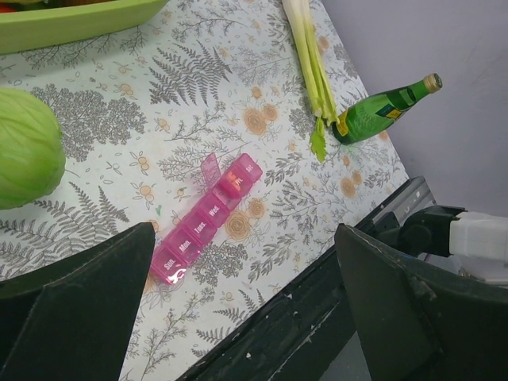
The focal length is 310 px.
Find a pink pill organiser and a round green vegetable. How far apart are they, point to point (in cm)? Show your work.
Pink pill organiser: at (208, 218), depth ≈ 36.9 cm
Round green vegetable: at (24, 151), depth ≈ 22.3 cm
Gap across the image ≈ 13.0 cm
Depth gap = 36.9 - 22.3 = 14.6 cm
Distance = sqrt(gap across the image^2 + depth gap^2) = sqrt(13.0^2 + 14.6^2) = 19.5 cm
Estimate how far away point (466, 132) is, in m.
0.651
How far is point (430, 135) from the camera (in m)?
0.699
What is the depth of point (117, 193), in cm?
34.0
